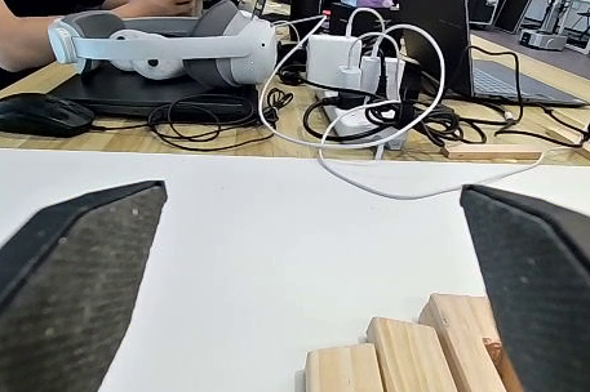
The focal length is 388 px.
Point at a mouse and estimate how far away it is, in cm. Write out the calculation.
Position in the image: (29, 113)
Opposite edges: (39, 136), (43, 94)
Span in pixels = sqrt((43 - 39)^2 + (136 - 94)^2) = 42 px
True span ≈ 4.7 cm
Distance from the camera = focal length * true span / span in pixels = 388 * 4.7 / 42 = 43.4 cm
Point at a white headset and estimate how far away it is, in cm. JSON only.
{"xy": [162, 44], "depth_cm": 47.9}
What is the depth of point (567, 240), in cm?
6.1
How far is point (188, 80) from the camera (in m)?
0.550
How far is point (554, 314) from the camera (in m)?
0.062
